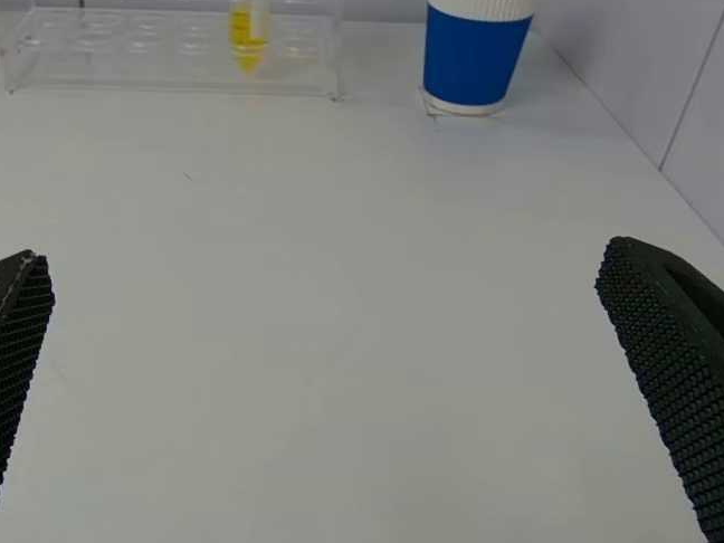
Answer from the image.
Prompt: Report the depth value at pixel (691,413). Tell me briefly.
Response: Roughly 104 millimeters.

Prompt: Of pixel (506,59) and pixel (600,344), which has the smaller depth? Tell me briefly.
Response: Pixel (600,344), I think.

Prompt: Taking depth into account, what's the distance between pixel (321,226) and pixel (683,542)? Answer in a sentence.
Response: I get 221 millimeters.

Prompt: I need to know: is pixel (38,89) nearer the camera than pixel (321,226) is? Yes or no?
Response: no

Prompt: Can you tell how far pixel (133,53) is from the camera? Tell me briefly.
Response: Roughly 517 millimeters from the viewpoint.

